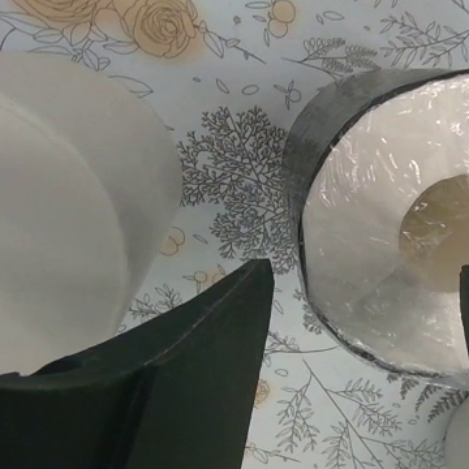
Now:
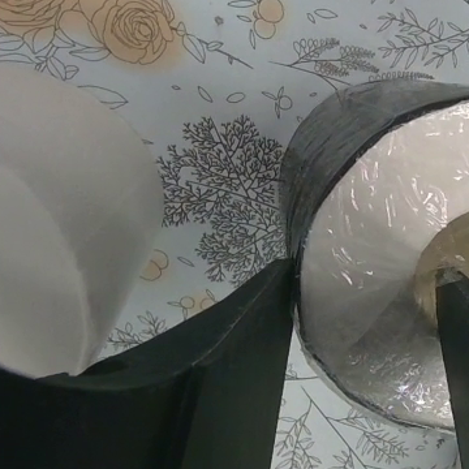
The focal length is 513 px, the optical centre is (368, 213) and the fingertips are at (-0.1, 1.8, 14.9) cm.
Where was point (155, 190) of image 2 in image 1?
[175, 172]
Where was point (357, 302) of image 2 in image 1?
[354, 264]
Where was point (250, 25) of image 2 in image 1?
[265, 24]
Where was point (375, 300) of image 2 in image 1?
[370, 262]
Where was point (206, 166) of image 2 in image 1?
[221, 151]
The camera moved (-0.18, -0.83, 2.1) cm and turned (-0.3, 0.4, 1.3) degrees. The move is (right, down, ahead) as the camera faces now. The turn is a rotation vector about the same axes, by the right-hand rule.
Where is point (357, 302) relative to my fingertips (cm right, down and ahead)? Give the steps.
Same point in image 1: (354, 264)
Lens distortion: small
Corrected for the turn = (354, 264) rotated by (0.3, -0.4, -1.3) degrees = (352, 262)
Disparity in y = 262 - 302 = -40 px
Pixels from centre = 262 - 213 = 49 px
Depth = (focal length × move down - pixels from centre × move ahead) / disparity = (513 × (-0.83) - 49 × 2.1) / (-40) = (-425.79 - 102.9) / (-40) = -528.69 / (-40) = 13.2 cm
Right of the camera = (x - centre x) × depth / focal length = (357 - 368) × 13.2 / 513 = -0.3 cm
Down from the camera = (y - centre y) × depth / focal length = (302 - 213) × 13.2 / 513 = 2.3 cm
Offset = (right, down, depth) - fingertips = (-0.3, 2.3, 13.2) - (-0.1, 1.8, 14.9) = (-0.2, 0.5, -1.7) cm
If I closed now, would that point be between the fingertips? maybe
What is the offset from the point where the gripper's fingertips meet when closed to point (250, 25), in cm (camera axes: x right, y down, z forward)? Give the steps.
Same point in image 1: (265, 24)
Lens distortion: small
Corrected for the turn = (265, 24) rotated by (0.3, -0.4, -1.3) degrees = (257, 23)
Disparity in x = 257 - 250 = 7 px, too small to triangulate
Depth ≈ 20.2 cm
Right of the camera = (x - centre x) × depth / focal length = (250 - 368) × 20.2 / 513 = -4.6 cm
Down from the camera = (y - centre y) × depth / focal length = (25 - 213) × 20.2 / 513 = -7.4 cm
Offset = (right, down, depth) - fingertips = (-4.6, -7.4, 20.2) - (-0.1, 1.8, 14.9) = (-4.5, -9.2, 5.3) cm
If I closed now, would that point be between the fingertips? no
